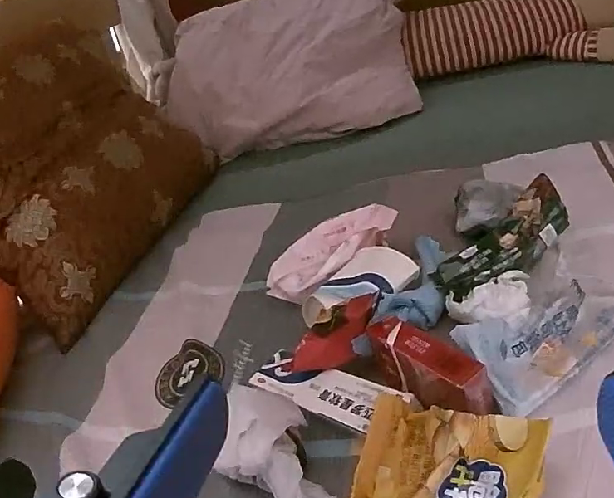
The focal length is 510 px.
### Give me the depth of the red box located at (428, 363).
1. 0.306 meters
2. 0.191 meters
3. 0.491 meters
1

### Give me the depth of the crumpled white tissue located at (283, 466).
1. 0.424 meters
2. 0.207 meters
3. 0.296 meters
3

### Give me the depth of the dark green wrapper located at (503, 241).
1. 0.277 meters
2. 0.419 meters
2

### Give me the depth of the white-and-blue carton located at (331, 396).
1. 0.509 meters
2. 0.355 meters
2

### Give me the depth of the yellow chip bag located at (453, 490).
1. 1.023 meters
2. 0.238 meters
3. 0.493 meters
2

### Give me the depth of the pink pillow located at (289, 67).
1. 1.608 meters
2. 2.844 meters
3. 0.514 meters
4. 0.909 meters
4

